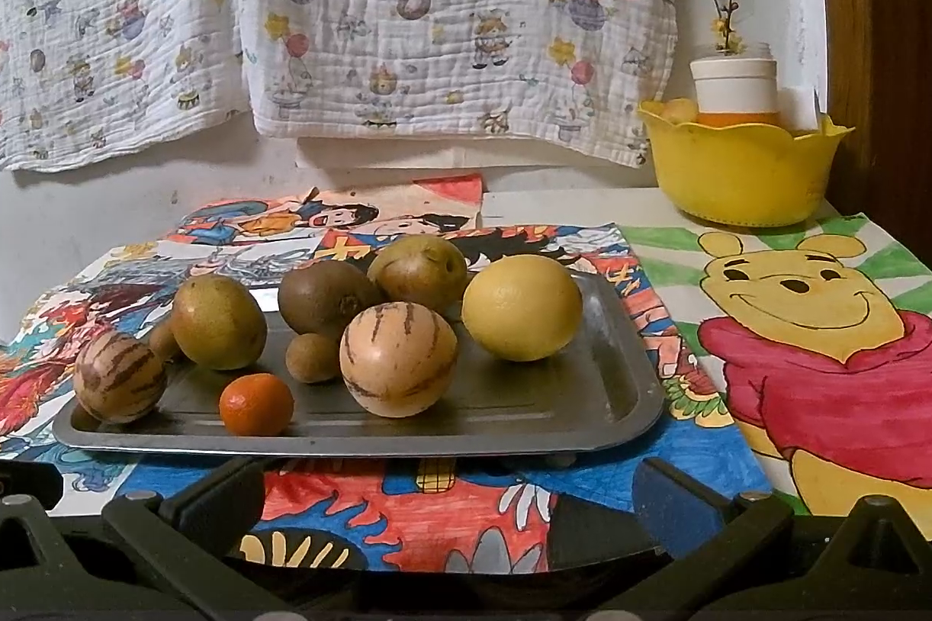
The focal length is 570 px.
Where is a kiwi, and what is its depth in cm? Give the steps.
Location: (320, 296)
Edges: (289, 327), (356, 267)
Span in the image = sqrt((356 - 289)**2 + (327 - 267)**2) = 90 px
Real span ~ 5.2 cm
Depth = focal length * real span / span in the image = 570 * 5.2 / 90 = 32.9 cm
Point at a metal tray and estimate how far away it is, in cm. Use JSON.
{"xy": [596, 396], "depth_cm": 25.7}
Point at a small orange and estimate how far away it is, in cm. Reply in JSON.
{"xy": [257, 403], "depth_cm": 23.9}
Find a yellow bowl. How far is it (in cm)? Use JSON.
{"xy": [753, 175], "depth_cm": 41.3}
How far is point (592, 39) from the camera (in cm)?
52.4
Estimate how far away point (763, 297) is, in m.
0.345
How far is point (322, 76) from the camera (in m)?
0.561
